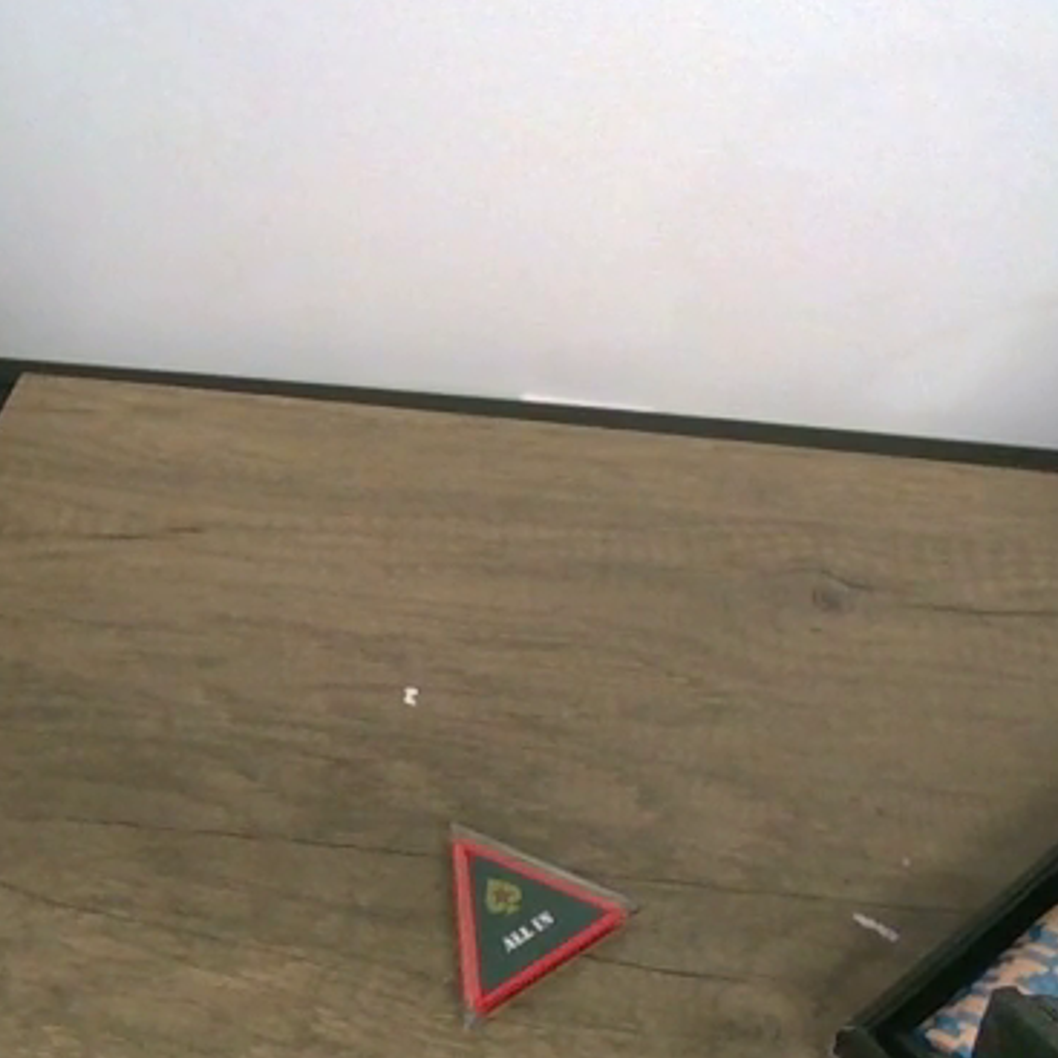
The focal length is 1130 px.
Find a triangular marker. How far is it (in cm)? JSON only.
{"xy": [529, 915], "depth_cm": 37.2}
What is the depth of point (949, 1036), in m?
0.312
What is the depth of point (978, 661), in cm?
44.5
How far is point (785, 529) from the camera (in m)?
0.489
